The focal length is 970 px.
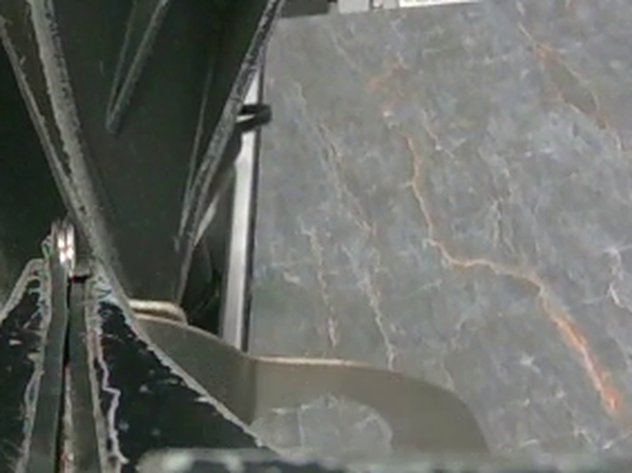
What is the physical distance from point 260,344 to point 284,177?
0.372ft

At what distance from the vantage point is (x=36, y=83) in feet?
0.537

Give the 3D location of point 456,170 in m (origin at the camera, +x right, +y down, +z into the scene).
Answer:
(0.074, -0.037, 0.569)

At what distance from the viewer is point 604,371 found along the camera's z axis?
49.0 centimetres

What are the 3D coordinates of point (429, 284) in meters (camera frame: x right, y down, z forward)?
(0.055, 0.024, 0.525)

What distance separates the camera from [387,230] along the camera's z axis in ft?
1.799

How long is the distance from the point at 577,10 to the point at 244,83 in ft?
1.602

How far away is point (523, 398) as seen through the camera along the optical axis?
1.590 feet

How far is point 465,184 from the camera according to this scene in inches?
22.23

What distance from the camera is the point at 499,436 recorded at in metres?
0.473

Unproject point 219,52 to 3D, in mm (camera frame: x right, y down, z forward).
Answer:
(-20, -38, 198)

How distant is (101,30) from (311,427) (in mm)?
331

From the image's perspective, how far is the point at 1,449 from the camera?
75mm

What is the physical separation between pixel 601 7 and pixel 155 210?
1.706 ft

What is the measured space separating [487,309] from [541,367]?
0.038 m

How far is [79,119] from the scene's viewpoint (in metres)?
0.169

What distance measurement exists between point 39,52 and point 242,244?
1.268 feet

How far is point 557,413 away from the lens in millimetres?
479
